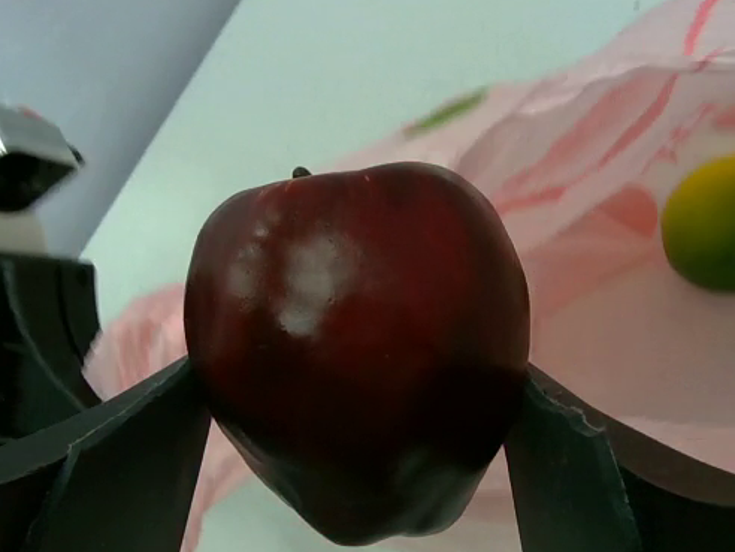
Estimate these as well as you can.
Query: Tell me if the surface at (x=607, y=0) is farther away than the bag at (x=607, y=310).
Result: yes
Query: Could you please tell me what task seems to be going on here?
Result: Picking up or moving an apple
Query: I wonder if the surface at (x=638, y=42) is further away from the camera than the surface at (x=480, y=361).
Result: yes
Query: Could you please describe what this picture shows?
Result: A dark red apple is held between two dark gripper fingers above a pale surface with a crinkled pink plastic bag and a yellow-green round item on it.
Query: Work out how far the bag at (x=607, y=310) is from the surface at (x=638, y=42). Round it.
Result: about 20 cm
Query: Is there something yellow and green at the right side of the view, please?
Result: Yes, a round yellow-green item is partly visible there.
